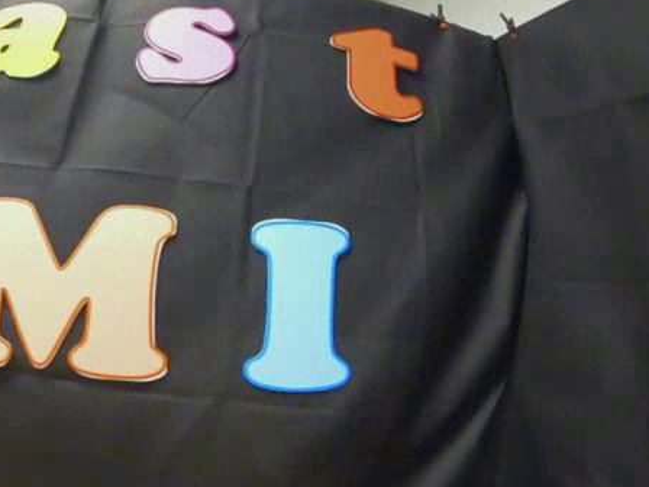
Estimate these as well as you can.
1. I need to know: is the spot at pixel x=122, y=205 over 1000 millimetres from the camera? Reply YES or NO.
NO
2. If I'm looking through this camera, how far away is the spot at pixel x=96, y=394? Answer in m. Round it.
0.58
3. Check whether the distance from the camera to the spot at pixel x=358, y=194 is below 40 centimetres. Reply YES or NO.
NO
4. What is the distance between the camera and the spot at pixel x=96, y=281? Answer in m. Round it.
0.62
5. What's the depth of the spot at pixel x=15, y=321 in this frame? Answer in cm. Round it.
56
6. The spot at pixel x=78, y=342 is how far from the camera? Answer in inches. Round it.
23
